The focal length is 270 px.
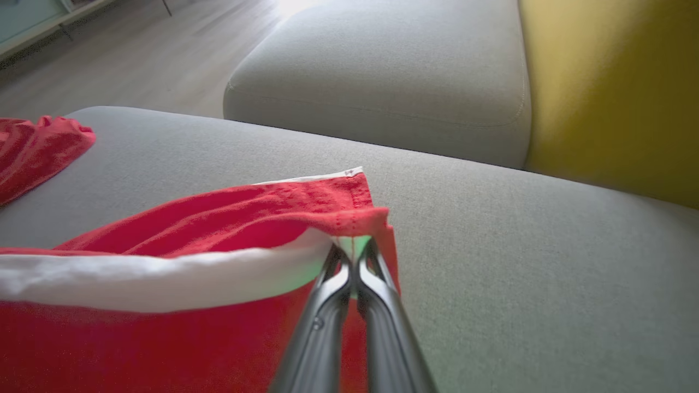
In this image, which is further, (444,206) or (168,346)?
(444,206)

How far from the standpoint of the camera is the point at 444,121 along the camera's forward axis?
0.430 m

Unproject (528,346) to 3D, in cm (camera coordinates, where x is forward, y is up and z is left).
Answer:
(17.9, -8.7, -12.1)

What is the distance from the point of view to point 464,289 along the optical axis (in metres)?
0.209

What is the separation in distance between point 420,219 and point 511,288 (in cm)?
9.3

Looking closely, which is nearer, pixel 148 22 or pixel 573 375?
pixel 573 375

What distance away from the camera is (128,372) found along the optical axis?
0.163 meters

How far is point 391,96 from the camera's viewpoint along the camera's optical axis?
1.411 ft

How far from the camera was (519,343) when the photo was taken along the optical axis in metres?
0.182

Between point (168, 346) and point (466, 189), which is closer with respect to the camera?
point (168, 346)

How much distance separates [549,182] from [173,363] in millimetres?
355

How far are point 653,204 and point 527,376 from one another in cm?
22.8

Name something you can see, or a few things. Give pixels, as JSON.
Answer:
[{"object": "garment", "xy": [218, 218]}, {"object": "grey seat block", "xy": [382, 71]}]

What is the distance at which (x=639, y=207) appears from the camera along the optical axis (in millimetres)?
244

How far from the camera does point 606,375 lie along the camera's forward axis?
163mm

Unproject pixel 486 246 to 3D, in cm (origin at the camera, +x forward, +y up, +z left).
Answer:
(23.1, -2.4, -11.7)

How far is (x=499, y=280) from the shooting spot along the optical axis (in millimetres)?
210

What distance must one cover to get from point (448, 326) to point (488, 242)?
8.4cm
